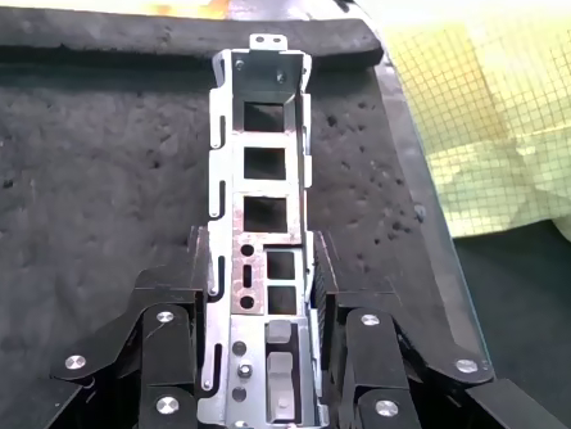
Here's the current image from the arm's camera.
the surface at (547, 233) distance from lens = 14 in
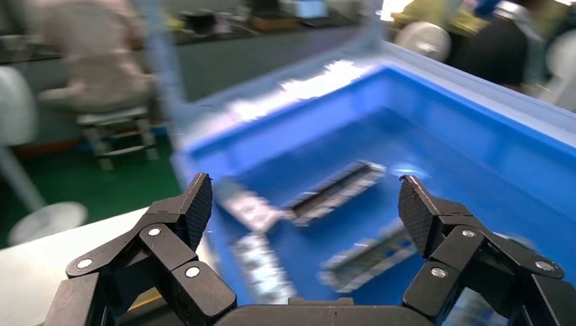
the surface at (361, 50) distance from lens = 28 in
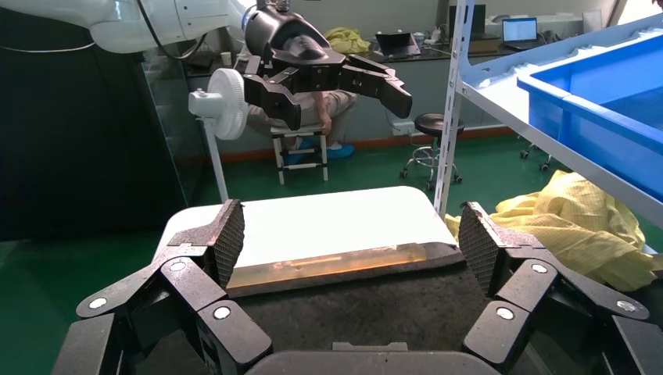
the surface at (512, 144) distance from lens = 113 in
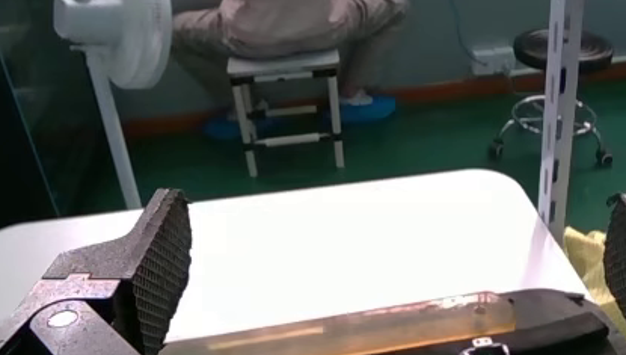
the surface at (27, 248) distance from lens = 27 in
